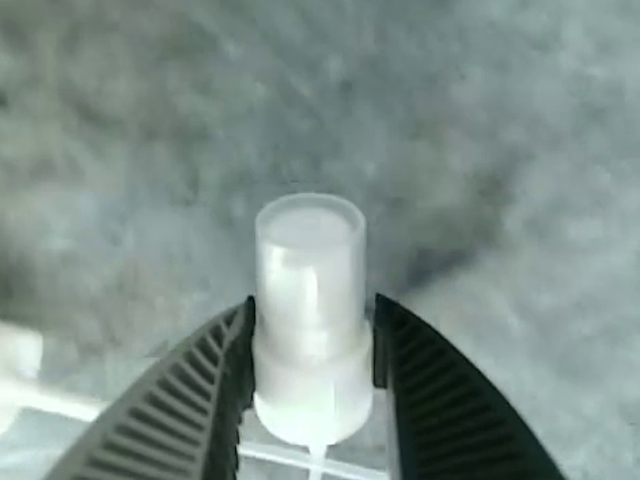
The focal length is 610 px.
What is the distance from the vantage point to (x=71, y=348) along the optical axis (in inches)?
5.67

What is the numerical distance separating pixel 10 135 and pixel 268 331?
0.057m

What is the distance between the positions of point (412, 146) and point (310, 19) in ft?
0.093

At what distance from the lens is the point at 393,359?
0.368ft

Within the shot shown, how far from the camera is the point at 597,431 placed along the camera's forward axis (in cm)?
15.7

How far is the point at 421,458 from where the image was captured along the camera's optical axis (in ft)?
0.289

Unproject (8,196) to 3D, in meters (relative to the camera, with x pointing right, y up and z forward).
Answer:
(-0.058, 0.008, 0.118)

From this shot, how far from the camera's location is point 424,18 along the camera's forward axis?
0.095 meters

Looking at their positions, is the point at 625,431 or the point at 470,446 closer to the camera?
the point at 470,446

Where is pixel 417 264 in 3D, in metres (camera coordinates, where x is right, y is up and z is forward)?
(0.020, -0.005, 0.125)

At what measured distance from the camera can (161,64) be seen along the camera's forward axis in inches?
3.99

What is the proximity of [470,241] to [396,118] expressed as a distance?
31mm

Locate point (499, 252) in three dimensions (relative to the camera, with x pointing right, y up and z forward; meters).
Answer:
(0.036, -0.002, 0.123)

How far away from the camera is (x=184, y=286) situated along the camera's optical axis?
130 millimetres

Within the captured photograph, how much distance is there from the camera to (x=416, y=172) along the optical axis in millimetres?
112

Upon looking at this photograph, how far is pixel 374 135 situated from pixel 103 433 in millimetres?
65

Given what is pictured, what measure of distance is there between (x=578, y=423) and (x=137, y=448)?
11.5 cm

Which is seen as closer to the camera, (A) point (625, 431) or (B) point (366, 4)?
(B) point (366, 4)

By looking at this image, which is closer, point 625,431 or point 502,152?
point 502,152

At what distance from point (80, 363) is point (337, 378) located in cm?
6.6

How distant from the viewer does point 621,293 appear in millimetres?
128
